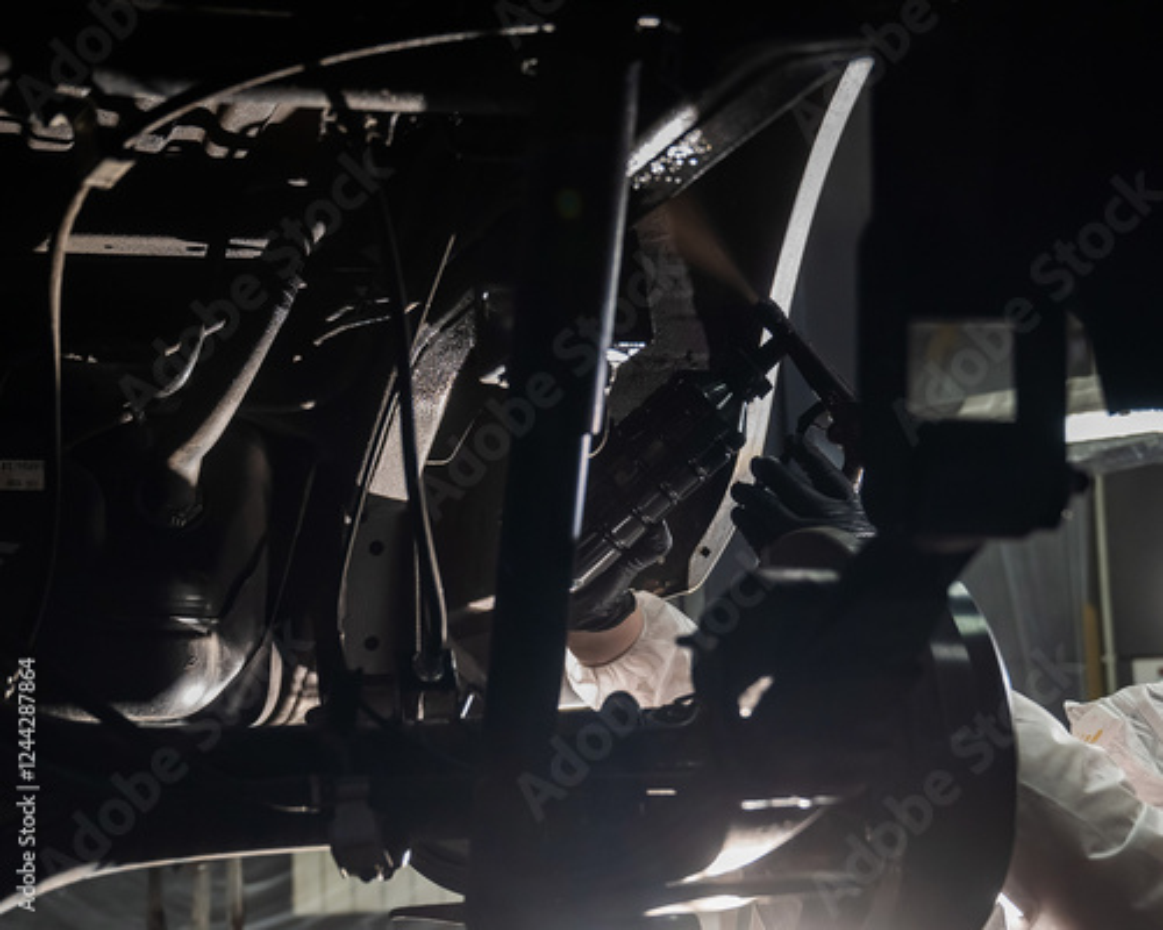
Prompt: Nearer to camera: the black cable near (408, 438), or the black glove near (796, 498)?
1. the black glove 2. the black cable
Response: 2

Prompt: Nearer to camera: the metal bracket near (359, 833), or the spray gun?
1. the metal bracket 2. the spray gun
Response: 1

Prompt: Nearer to camera: the spot at pixel (1057, 126), or the spot at pixel (245, 194)?
1. the spot at pixel (245, 194) 2. the spot at pixel (1057, 126)
Response: 2

